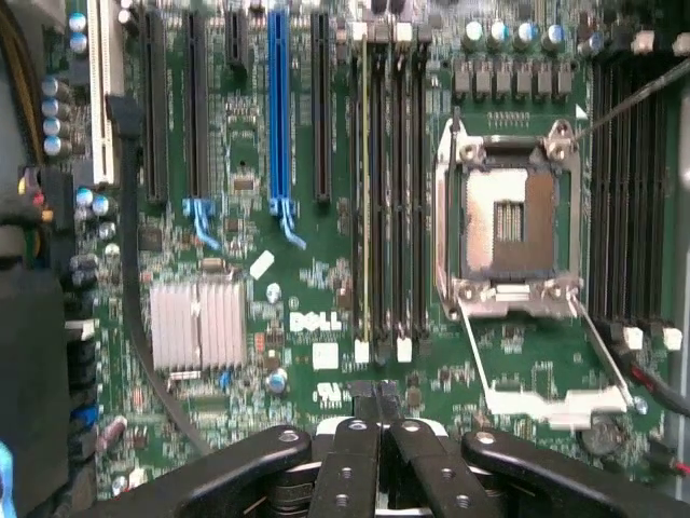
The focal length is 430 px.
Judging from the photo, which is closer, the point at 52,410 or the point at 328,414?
the point at 52,410

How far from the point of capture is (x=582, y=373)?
8.93 inches

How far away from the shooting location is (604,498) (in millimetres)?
77

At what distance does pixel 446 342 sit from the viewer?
0.223 metres

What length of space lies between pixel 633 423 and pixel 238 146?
0.847 ft

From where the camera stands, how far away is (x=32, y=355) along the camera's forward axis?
6.70 inches

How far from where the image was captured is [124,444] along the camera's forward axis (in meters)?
0.220

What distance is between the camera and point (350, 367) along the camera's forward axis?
221mm

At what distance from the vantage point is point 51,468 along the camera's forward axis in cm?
18.1

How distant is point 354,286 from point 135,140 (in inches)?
4.97

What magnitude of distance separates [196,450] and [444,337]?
0.140 metres

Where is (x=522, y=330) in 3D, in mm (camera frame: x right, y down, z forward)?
(95, 35, 224)

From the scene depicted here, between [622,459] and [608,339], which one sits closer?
[608,339]

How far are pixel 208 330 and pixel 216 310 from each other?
0.011 metres

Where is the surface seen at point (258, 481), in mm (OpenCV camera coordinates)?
(-19, 47, 92)

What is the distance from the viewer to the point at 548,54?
8.51 inches

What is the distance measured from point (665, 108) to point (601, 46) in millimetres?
48

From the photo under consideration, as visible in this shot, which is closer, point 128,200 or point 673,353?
point 128,200

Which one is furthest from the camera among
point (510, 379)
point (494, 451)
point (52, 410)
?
point (510, 379)

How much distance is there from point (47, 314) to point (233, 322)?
0.079m

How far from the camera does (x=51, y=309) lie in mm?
182

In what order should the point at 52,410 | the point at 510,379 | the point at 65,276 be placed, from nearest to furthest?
1. the point at 52,410
2. the point at 65,276
3. the point at 510,379

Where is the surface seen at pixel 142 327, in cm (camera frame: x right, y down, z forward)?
(-10.2, 3.2, 21.4)
